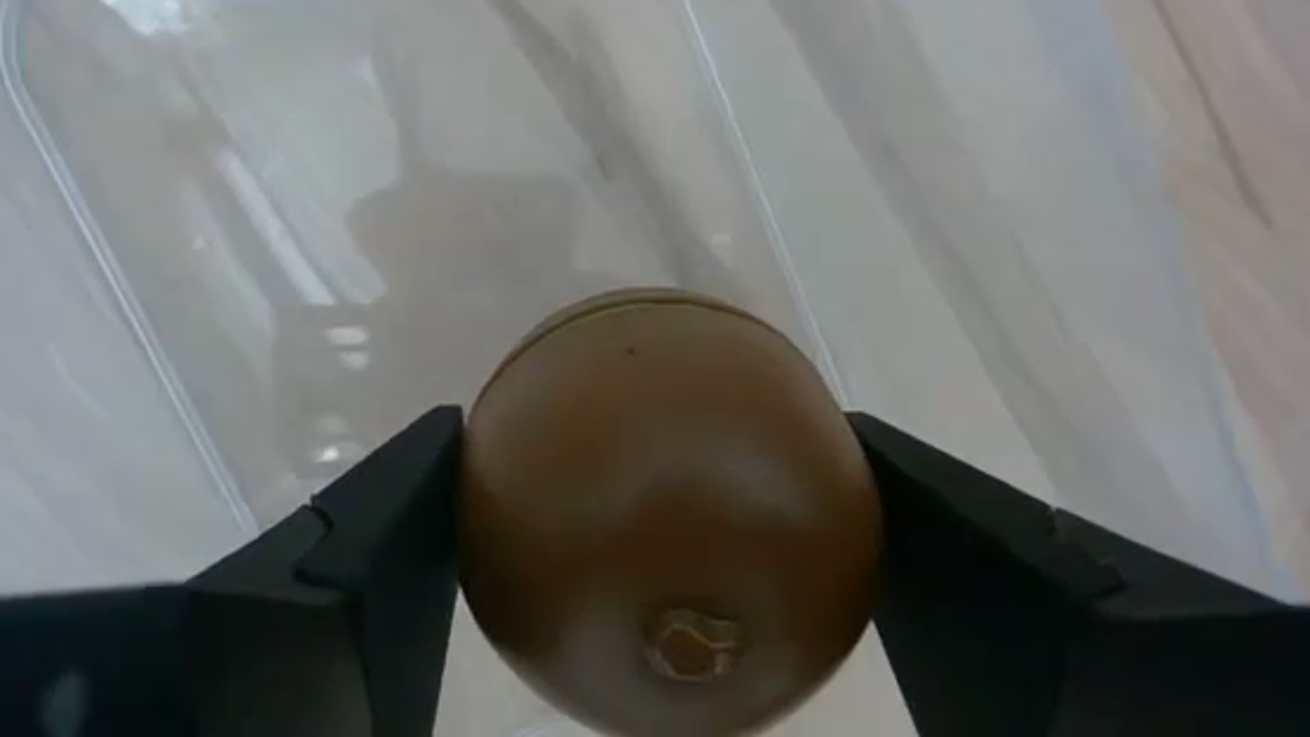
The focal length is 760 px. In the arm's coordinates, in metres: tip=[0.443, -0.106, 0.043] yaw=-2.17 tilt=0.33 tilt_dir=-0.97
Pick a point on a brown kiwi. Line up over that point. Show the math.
Brown kiwi: pixel (667, 503)
Spot straight below the gripper: (672, 455)
Error right in the image: about -0.008 m
Error up in the image: about 0.002 m
Image right, in the arm's axes = (cos(yaw), sin(yaw)) = (cos(-2.17), sin(-2.17)) = (-0.564, -0.826)
Image up, in the arm's axes = (-sin(yaw), cos(yaw)) = (0.826, -0.564)
Move = error right * image right + error up * image up = -0.008 * (-0.564, -0.826) + 0.002 * (0.826, -0.564) = (0.006, 0.005) m
Goal = tip + move = (0.443, -0.106) + (0.006, 0.005) = (0.449, -0.101) m
Distance to move = sqrt(0.006^2 + 0.005^2) = 0.008 m
Lined up to begin with (within 0.02 m)? 0.008 < 0.02, so yes
